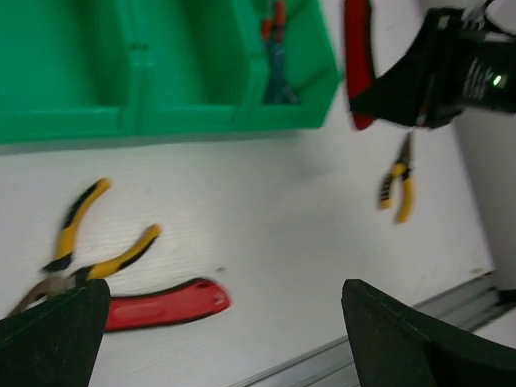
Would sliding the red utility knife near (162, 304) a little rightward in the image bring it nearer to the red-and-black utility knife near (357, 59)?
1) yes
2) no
1)
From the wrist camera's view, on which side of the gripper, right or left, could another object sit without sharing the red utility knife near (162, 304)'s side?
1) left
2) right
2)
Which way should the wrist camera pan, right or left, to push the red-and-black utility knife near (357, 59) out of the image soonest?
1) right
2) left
2)
